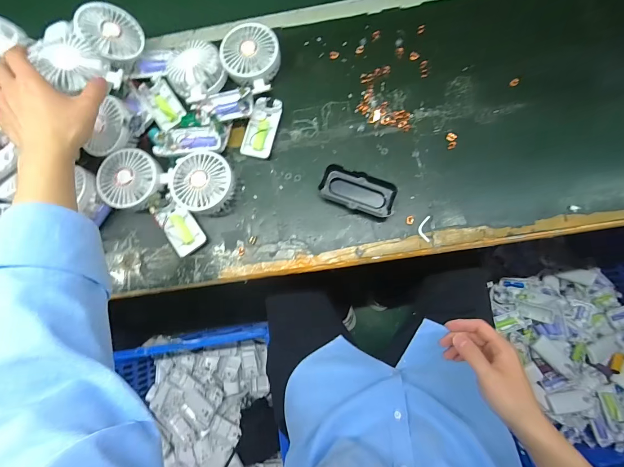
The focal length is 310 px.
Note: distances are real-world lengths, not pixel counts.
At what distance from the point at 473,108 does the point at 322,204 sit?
26.3cm

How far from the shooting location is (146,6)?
2.438 ft

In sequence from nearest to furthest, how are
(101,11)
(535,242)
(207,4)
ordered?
1. (101,11)
2. (207,4)
3. (535,242)

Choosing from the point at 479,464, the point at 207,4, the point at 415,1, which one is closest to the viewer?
the point at 479,464

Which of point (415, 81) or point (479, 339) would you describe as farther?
point (415, 81)

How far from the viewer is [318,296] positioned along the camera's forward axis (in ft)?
2.052

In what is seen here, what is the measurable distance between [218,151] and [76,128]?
16.6 cm

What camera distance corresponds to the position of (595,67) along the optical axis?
1.527 feet

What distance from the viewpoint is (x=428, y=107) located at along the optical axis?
1.533 feet

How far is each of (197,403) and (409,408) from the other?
24.50 inches

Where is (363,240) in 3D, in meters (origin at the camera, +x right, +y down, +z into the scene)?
(0.074, 0.010, 0.446)

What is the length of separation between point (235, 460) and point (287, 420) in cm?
41.9

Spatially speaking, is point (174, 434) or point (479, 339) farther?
point (174, 434)

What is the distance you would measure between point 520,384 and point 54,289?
1.529 ft

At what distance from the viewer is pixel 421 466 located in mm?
395

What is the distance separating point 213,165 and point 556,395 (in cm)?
85.6

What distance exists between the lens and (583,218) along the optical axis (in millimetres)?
422

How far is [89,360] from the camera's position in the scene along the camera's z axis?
0.814ft

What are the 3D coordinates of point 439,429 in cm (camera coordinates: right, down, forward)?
(17.9, 27.4, 43.6)

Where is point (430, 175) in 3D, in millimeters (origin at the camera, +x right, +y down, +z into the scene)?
(172, -84, 452)

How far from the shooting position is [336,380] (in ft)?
1.633

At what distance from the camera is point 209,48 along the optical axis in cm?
46.9

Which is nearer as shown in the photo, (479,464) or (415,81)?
(479,464)
